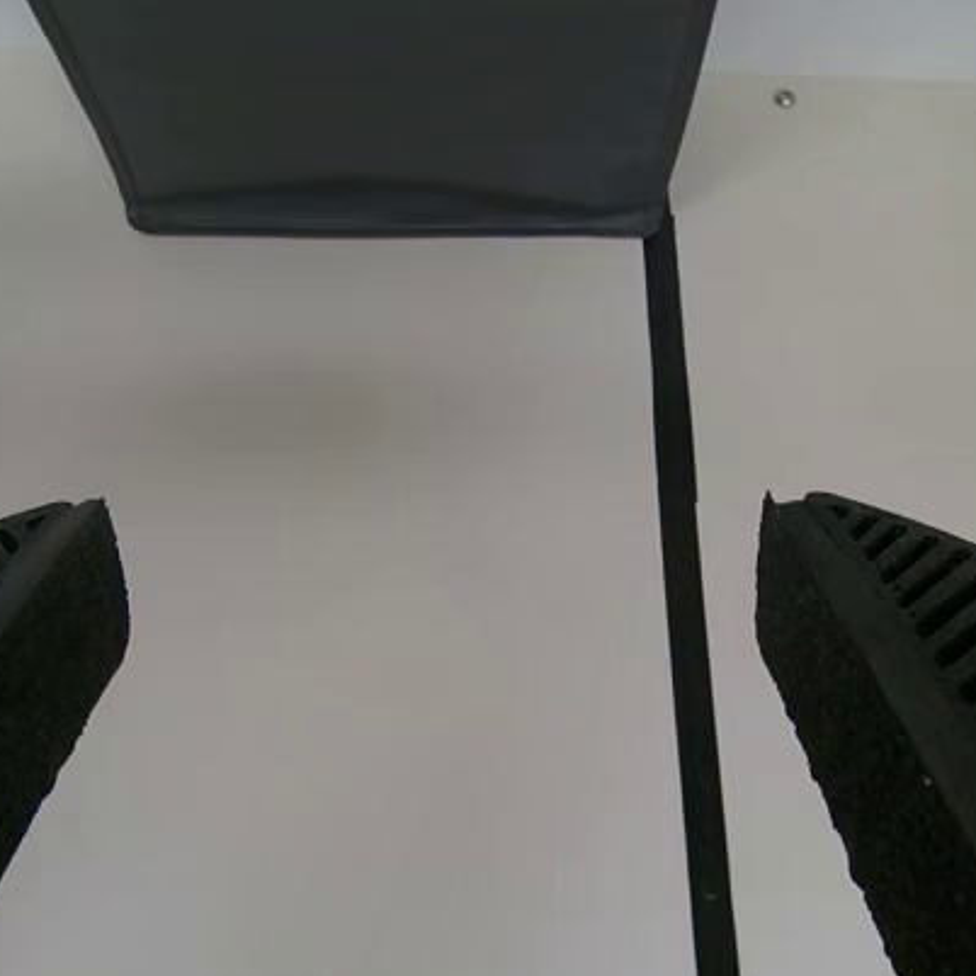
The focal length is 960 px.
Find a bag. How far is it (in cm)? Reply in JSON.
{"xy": [299, 57], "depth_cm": 41.4}
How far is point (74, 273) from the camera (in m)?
0.51
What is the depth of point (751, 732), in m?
0.43
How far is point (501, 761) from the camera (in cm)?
41.7
